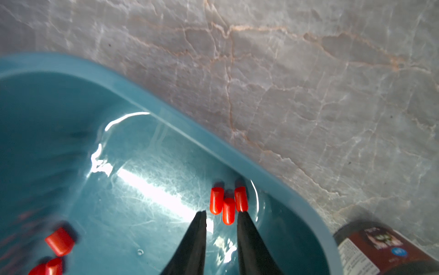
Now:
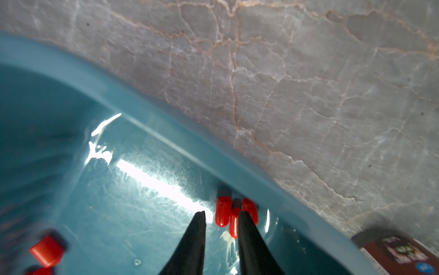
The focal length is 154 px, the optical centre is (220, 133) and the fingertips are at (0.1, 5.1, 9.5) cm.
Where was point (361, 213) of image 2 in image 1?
[345, 207]
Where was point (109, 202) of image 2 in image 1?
[116, 195]
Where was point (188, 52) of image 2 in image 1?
[191, 67]
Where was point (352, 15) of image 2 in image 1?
[325, 37]
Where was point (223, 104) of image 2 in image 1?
[220, 110]
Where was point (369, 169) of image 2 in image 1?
[349, 166]
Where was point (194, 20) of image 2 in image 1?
[196, 41]
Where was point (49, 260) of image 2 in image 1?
[62, 249]
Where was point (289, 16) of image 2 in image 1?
[273, 37]
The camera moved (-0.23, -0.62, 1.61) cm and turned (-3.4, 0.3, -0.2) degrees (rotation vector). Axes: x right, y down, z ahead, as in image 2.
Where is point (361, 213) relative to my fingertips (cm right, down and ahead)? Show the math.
Match in image 1: (345, 207)
Lens distortion: small
Without the rotation = (345, 207) rotated by (3.4, -0.3, 0.2) degrees = (340, 196)
Parallax in x = 340 − 361 = -21 px
Pixels from centre = 340 − 220 = 120 px
Depth = (focal length × move right − pixels from centre × move ahead) ÷ parallax = (154 × (-0.23) − 120 × 1.61) ÷ (-21) = (-35.42 − 193.2) ÷ (-21) = -228.62 ÷ (-21) = 10.9 cm
Right of the camera ≈ 10.0 cm
Down from the camera ≈ 5.3 cm
Offset = (right, down, depth) − fingertips = (10.0, 5.3, 10.9) − (0.1, 5.1, 9.5) = (9.9, 0.2, 1.4) cm
If I closed now, would that point be between the fingertips? no
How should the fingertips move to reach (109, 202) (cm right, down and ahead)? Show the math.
Match in image 1: (116, 195)
Lens distortion: small
Without the rotation = (116, 195) rotated by (3.4, -0.3, 0.2) degrees = (117, 184)
Parallax in y = 184 − 202 = -18 px
Pixels from centre = 184 − 133 = 51 px
Depth = (focal length × move down − pixels from centre × move ahead) ÷ parallax = (154 × (-0.62) − 51 × 1.61) ÷ (-18) = (-95.48 − 82.11) ÷ (-18) = -177.59 ÷ (-18) = 9.9 cm
Right of the camera ≈ -7.1 cm
Down from the camera ≈ 4.1 cm
Offset = (right, down, depth) − fingertips = (-7.1, 4.1, 9.9) − (0.1, 5.1, 9.5) = (-7.2, -1.0, 0.4) cm
If I closed now, would that point be between the fingertips? no
